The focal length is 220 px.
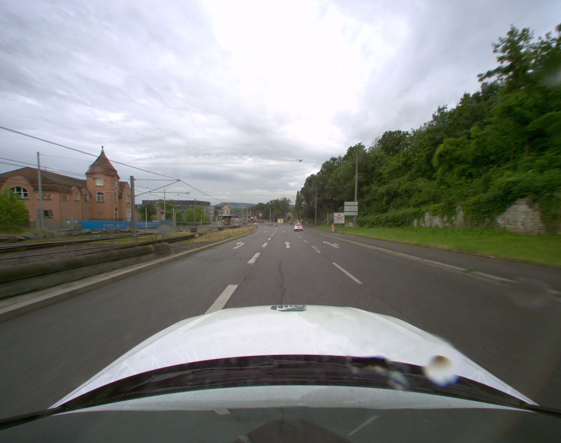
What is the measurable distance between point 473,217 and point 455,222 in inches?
61.9

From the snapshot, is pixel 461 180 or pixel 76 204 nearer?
pixel 461 180

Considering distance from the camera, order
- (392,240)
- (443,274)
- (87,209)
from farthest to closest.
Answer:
(87,209) > (392,240) > (443,274)

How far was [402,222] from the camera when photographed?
22.1m

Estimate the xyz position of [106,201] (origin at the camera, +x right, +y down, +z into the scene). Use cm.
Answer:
(-4228, -469, 5407)

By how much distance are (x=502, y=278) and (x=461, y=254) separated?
4048 mm

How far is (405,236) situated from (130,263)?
54.5ft

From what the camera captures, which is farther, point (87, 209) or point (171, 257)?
point (87, 209)

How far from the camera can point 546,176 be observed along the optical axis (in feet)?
33.0

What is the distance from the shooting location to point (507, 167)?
14062mm

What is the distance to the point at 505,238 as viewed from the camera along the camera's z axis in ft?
33.5

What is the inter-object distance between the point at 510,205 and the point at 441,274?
32.9 ft

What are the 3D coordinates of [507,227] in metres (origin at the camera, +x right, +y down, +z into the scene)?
(12.86, 0.32, 11.96)

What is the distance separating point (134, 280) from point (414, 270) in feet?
27.2

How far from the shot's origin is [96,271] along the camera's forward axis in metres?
6.19

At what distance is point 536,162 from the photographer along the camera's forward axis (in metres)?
11.1

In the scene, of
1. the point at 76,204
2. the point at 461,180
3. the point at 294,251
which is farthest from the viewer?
the point at 76,204

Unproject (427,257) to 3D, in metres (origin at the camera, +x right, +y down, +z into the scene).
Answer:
(5.71, 1.39, 8.26)

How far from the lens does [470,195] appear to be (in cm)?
1461

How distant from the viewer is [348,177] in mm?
43269

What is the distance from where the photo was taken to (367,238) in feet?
60.7

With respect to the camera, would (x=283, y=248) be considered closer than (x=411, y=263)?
No

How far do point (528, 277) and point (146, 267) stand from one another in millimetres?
10783
